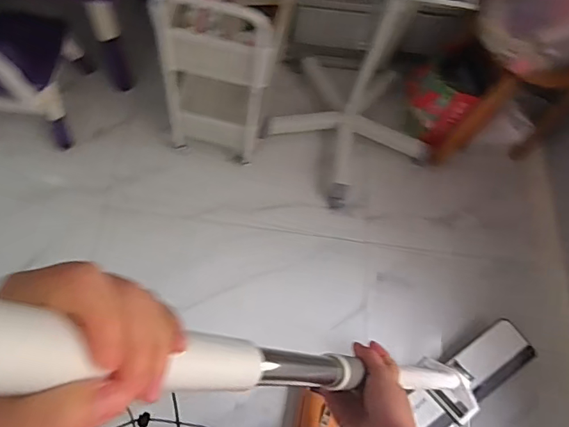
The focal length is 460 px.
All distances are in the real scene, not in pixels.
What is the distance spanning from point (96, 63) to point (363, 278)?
1082mm

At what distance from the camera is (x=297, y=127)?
58.13 inches

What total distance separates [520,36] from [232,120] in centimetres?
77.8

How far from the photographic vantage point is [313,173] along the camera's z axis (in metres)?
1.471

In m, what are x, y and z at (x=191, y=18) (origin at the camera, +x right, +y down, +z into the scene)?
(-0.229, -0.477, 1.070)

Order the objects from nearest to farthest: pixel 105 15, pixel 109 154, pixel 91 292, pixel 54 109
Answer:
1. pixel 91 292
2. pixel 105 15
3. pixel 54 109
4. pixel 109 154

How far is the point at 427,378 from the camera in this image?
101.1 centimetres

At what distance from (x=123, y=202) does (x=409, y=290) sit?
34.56 inches

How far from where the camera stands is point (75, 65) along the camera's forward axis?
1.443 meters

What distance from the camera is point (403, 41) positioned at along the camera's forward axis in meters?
1.478

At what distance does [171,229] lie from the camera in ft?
4.587

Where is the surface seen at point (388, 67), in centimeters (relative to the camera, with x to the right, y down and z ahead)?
(34.9, -50.0, 157.0)

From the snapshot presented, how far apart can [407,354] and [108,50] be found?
1270 millimetres

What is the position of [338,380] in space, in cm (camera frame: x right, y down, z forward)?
(4.6, 14.7, 43.4)

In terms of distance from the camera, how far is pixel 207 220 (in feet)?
4.735

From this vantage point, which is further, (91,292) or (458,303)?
(458,303)

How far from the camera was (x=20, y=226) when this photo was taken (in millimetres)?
1426

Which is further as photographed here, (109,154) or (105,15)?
(109,154)

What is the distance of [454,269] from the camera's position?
4.685 ft

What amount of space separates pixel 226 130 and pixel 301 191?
12.14 inches

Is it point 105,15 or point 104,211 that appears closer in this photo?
point 105,15

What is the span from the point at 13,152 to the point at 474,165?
1454mm

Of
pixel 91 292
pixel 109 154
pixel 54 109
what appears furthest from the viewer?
pixel 109 154
